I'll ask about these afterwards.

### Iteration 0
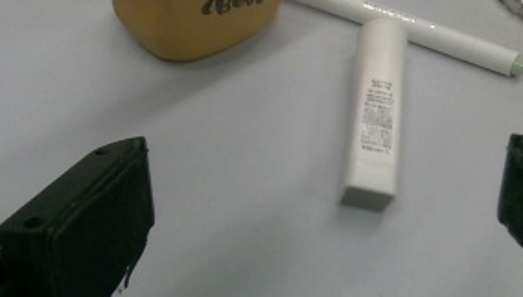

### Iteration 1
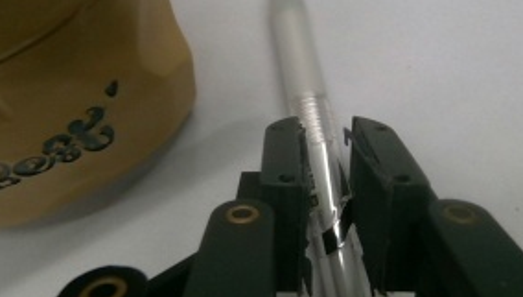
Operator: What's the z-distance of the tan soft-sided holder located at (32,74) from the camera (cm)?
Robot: 6.6 centimeters
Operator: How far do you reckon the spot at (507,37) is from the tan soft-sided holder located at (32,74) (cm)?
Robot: 13.5 centimeters
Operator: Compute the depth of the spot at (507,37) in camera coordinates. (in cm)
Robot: 12.6 centimeters
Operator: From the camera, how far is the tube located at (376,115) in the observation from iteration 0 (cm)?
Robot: 15.9 centimeters
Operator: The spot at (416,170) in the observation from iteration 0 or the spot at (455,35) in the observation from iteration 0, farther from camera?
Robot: The spot at (455,35) in the observation from iteration 0
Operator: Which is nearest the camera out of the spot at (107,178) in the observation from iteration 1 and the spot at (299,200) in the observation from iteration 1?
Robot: The spot at (299,200) in the observation from iteration 1
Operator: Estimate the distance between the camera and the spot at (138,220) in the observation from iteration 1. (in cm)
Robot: 11.2 centimeters
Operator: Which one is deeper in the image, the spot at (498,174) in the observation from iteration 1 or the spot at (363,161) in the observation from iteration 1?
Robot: The spot at (498,174) in the observation from iteration 1
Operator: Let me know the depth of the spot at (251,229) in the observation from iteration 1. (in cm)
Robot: 6.6 centimeters
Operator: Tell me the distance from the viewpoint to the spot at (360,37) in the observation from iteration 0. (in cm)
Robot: 18.7 centimeters
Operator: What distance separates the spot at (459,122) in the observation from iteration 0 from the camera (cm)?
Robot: 18.4 centimeters
